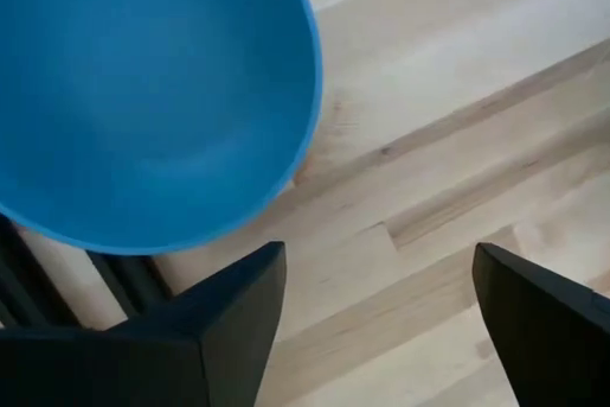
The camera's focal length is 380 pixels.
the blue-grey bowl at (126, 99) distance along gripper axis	119 mm
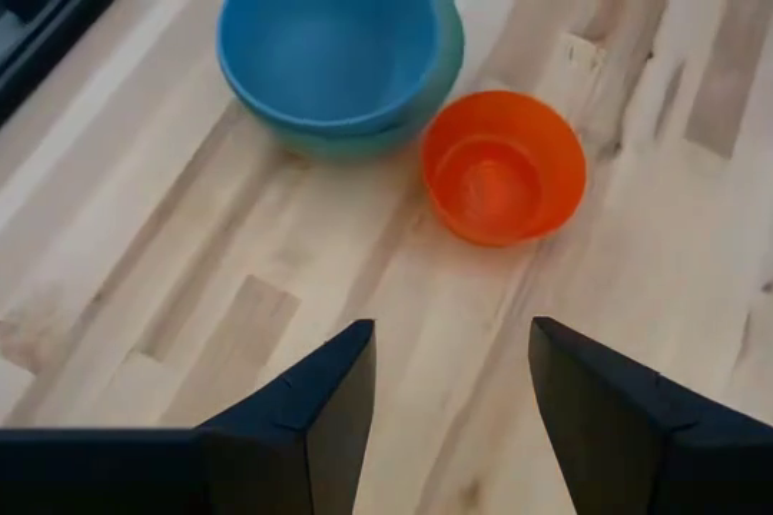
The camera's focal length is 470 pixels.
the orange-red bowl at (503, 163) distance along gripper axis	276 mm
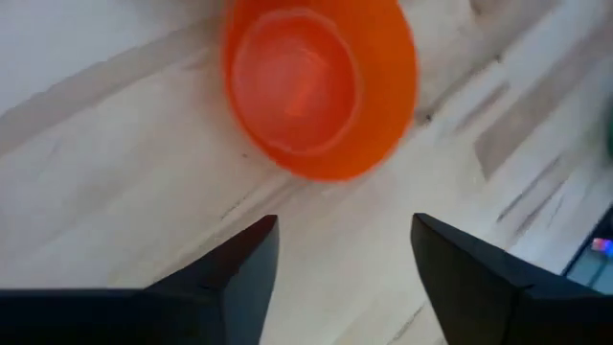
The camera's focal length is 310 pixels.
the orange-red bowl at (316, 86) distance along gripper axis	113 mm
